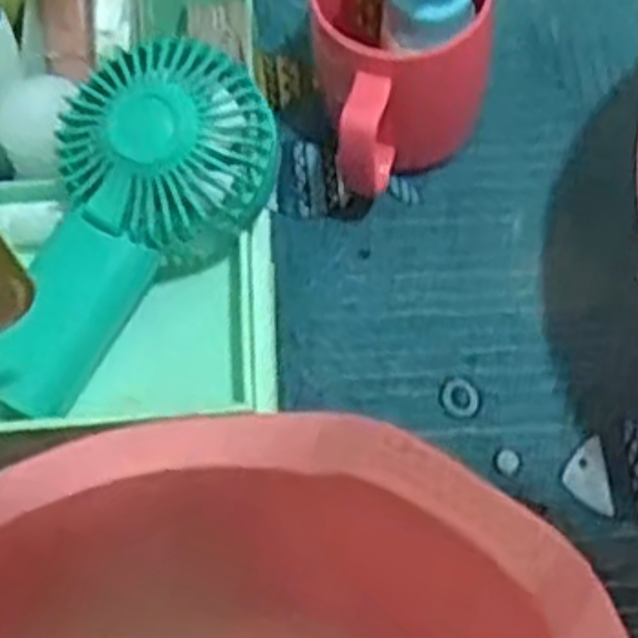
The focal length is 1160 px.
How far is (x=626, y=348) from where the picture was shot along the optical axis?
530mm

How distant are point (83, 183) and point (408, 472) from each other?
0.154m

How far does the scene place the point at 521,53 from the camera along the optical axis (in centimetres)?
59.8

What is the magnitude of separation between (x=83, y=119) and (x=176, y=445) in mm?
120

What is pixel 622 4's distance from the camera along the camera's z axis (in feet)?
1.964

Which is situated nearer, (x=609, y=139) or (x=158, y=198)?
(x=158, y=198)

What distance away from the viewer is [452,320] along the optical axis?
1.774ft

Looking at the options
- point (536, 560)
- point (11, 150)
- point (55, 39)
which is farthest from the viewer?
point (55, 39)

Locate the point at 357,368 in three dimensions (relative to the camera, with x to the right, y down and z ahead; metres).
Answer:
(0.018, 0.022, 0.534)

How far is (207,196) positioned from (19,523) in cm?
12.6

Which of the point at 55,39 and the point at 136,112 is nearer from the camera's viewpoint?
the point at 136,112

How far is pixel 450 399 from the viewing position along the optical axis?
527 millimetres

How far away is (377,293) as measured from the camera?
1.803 ft

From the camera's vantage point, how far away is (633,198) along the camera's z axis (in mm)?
563

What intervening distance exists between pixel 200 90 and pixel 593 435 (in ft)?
0.753

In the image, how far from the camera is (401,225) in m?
0.561

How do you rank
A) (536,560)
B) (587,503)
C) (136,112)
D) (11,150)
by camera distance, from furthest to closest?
(587,503), (11,150), (136,112), (536,560)

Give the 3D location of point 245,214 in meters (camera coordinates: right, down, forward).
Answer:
(-0.026, -0.038, 0.420)

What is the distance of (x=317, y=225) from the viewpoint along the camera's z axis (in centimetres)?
56.5

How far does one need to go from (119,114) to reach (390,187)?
19.9cm

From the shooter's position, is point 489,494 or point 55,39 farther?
point 55,39

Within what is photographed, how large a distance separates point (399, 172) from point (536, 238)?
0.076 meters

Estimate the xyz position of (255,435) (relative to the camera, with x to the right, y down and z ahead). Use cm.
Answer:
(-2.1, 3.9, 39.8)
